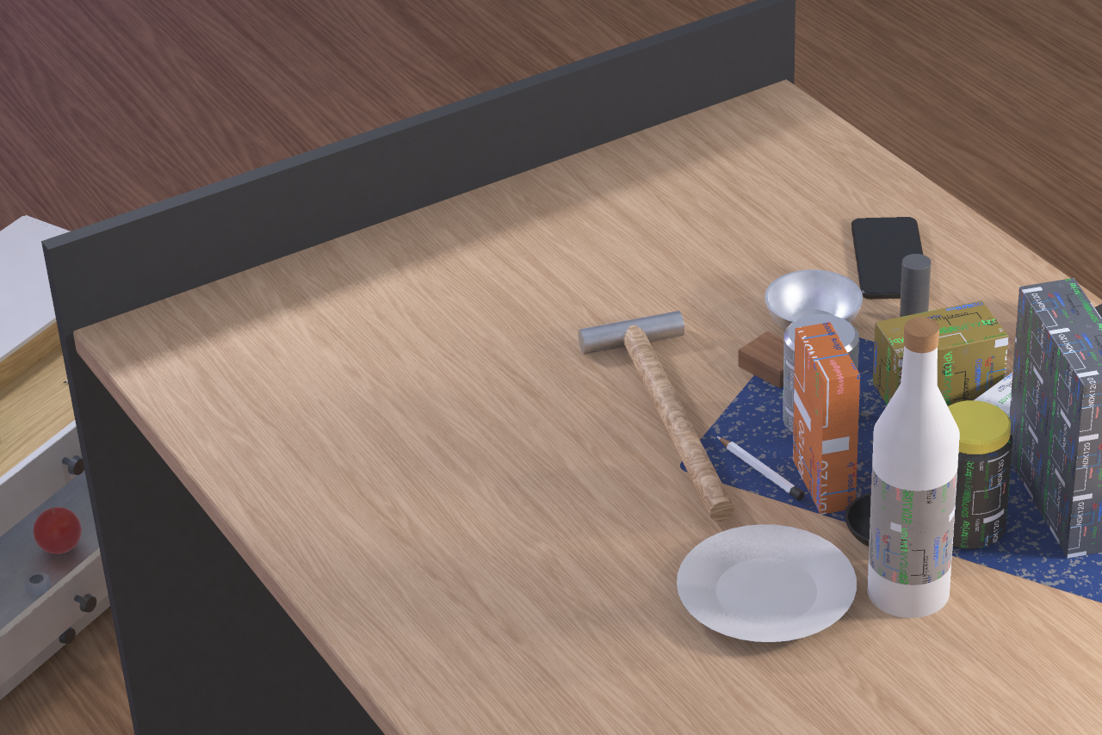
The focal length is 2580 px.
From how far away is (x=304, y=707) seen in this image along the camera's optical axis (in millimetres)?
3289

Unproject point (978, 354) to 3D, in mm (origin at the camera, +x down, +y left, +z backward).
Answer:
(-13, -430, -2600)

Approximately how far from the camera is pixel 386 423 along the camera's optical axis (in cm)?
265.3

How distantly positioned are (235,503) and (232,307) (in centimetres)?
34.4

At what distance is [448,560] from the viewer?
8.115ft

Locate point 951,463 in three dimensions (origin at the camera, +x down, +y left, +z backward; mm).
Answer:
(85, -355, -2290)

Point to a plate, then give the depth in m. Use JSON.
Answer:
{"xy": [766, 583], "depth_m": 2.421}

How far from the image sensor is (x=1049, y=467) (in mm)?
2444

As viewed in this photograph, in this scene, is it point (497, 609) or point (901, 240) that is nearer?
point (497, 609)

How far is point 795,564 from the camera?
2441 mm

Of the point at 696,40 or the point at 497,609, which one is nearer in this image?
the point at 497,609

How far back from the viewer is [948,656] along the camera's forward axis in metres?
2.336

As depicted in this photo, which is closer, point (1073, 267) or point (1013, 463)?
point (1013, 463)

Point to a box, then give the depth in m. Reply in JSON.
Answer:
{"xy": [826, 416], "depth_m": 2.435}

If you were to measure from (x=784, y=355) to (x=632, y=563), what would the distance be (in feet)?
0.902

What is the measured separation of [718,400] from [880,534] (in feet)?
1.191

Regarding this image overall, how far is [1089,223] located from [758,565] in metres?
2.353

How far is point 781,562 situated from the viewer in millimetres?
2444

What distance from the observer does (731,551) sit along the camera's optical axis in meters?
2.452
